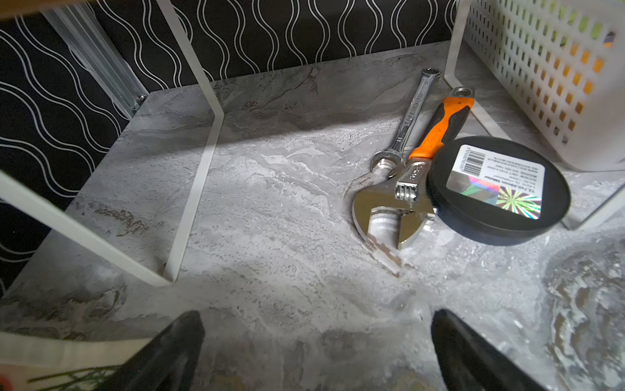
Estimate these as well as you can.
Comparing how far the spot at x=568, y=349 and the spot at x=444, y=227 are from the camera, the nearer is the spot at x=568, y=349.
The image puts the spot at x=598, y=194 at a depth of 17 centimetres.
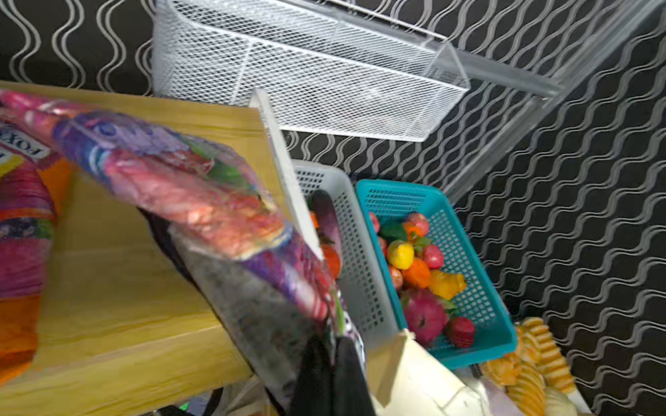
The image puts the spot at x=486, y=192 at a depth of 96 centimetres.
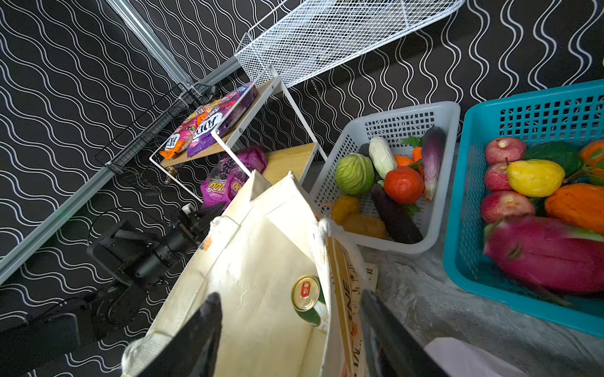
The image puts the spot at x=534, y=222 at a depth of 27 centimetres.
